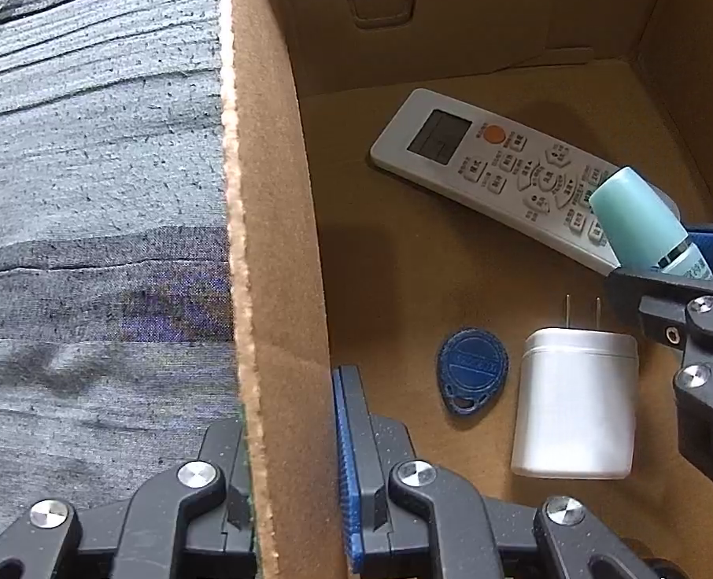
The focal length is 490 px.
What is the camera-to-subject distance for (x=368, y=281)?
0.632 ft

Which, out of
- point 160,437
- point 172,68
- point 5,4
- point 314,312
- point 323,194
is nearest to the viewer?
point 314,312

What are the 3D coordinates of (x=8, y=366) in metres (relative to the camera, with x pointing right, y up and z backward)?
(-0.157, -0.039, -0.179)

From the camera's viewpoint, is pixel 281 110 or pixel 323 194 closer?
pixel 281 110

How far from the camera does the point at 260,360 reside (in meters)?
0.07

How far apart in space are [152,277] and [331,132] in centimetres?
10.5

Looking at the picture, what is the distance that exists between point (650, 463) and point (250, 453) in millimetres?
170

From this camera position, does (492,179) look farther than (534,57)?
No

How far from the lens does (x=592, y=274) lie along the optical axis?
18.6cm

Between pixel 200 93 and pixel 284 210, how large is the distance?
0.17 meters

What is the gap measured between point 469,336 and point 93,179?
19.5cm

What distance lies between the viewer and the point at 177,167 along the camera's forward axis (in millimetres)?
218

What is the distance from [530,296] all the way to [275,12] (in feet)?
0.47

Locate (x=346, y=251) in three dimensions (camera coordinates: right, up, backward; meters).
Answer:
(-0.004, 0.015, -0.197)

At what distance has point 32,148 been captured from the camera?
0.754 feet

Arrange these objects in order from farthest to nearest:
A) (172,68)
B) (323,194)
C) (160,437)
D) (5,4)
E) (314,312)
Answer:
1. (5,4)
2. (172,68)
3. (323,194)
4. (160,437)
5. (314,312)

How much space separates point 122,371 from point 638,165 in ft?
0.83

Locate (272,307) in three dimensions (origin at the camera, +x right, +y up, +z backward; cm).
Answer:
(-1.5, -0.3, -8.6)

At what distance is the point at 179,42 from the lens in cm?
25.5

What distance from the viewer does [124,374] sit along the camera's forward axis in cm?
18.0

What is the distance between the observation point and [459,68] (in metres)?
0.22

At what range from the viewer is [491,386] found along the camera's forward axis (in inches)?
6.76

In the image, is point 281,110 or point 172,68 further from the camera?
point 172,68
